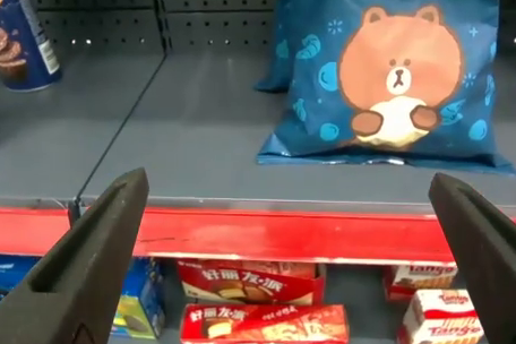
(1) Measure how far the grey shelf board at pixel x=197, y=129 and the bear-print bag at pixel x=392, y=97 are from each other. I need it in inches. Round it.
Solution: ~7 inches
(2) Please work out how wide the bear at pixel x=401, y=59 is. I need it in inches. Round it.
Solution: ~3 inches
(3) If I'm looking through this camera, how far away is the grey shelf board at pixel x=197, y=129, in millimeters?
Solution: ~367 millimeters
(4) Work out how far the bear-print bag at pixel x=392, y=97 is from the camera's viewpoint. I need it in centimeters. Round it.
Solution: ~26 centimeters
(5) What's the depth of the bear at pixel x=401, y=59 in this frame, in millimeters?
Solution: ~256 millimeters
